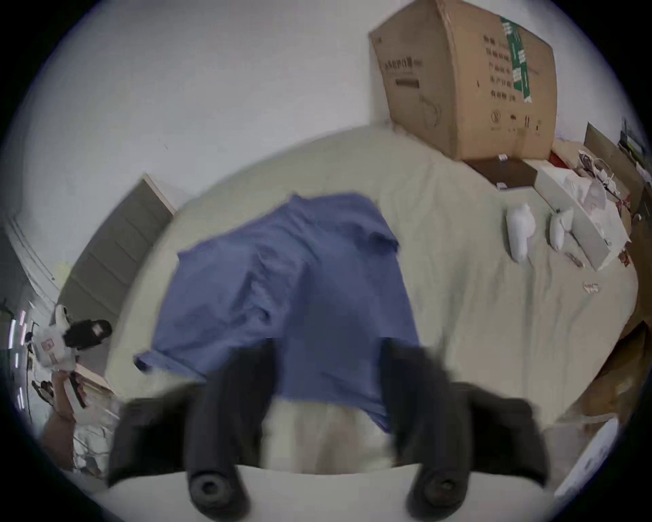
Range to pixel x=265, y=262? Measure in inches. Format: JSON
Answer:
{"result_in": 14.4}
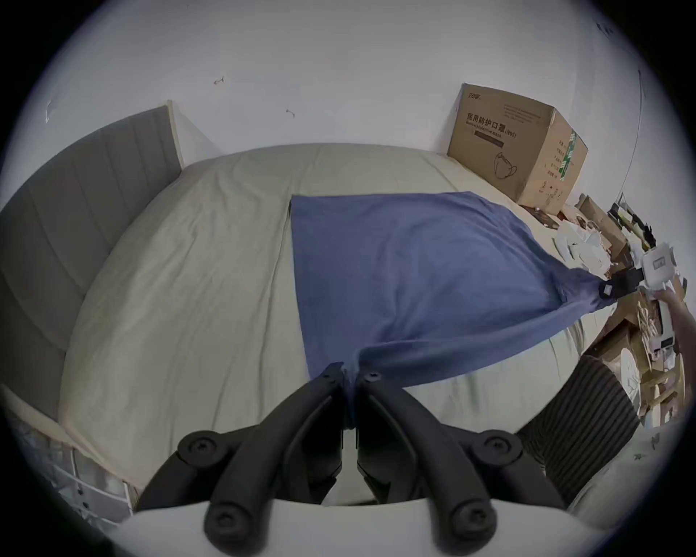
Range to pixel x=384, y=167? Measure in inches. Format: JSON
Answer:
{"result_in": 25.6}
